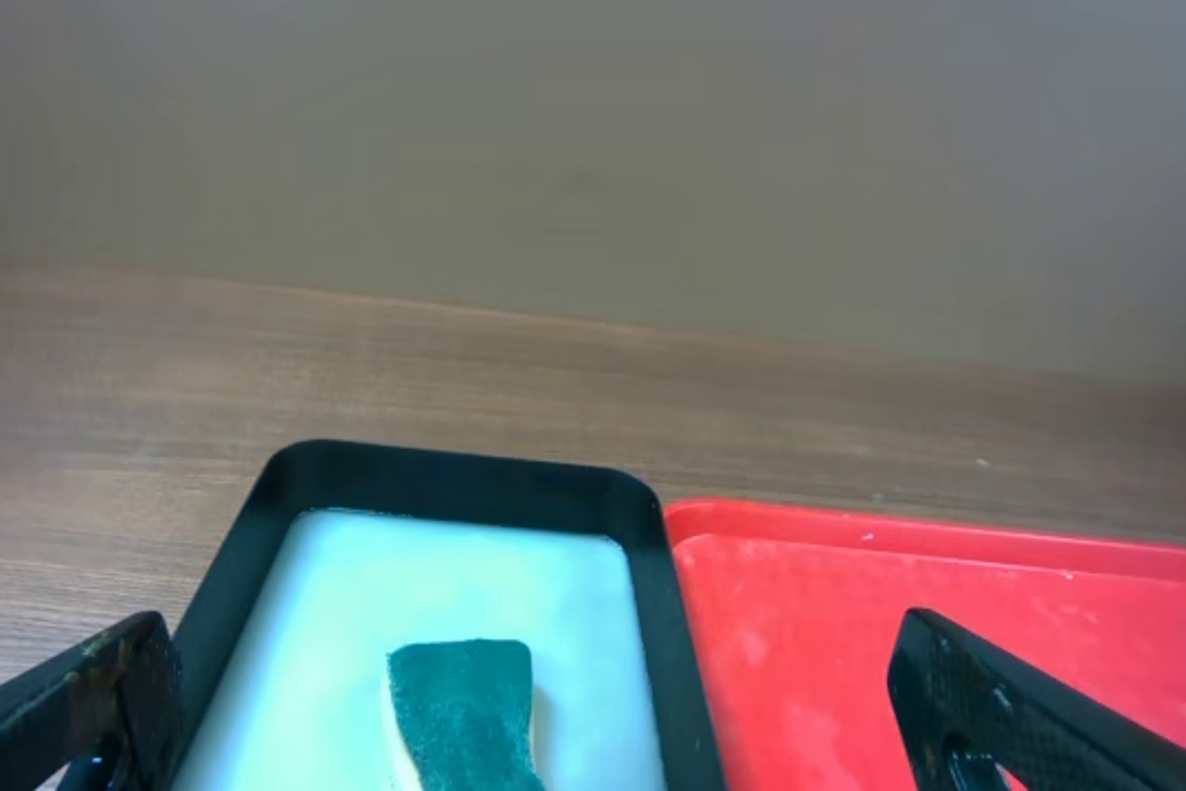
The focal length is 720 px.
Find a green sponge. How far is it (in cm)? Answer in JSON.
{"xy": [455, 699], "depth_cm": 24.9}
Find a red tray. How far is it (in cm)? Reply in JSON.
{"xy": [1114, 611], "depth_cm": 37.2}
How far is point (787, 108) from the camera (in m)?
0.53
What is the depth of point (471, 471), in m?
0.36
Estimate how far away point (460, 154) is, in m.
0.54
